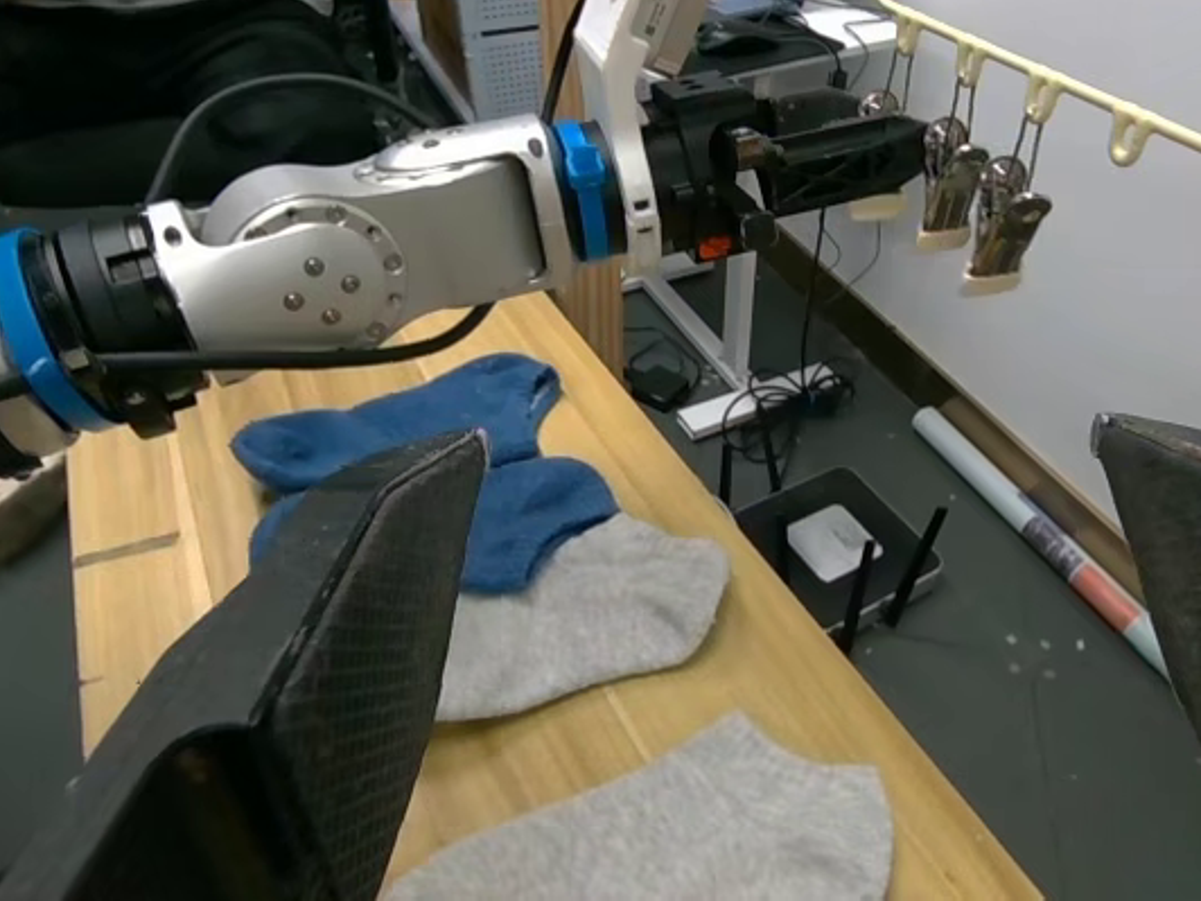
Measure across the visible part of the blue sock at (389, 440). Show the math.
Real size ≈ 17.0 cm
Edge pixels: (257, 478), (557, 393)
Size in the image = sqrt((557 - 257)^2 + (478 - 393)^2) = 312 px
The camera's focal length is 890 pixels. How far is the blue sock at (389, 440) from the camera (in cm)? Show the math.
Depth = focal length * real size / size in the image = 890 * 17.0 / 312 = 48.5 cm
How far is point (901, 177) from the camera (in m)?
0.335
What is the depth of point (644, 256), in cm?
30.9
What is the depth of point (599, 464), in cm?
49.9
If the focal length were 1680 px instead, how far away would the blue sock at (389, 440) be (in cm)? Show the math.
Depth = focal length * real size / size in the image = 1680 * 17.0 / 312 = 91.5 cm
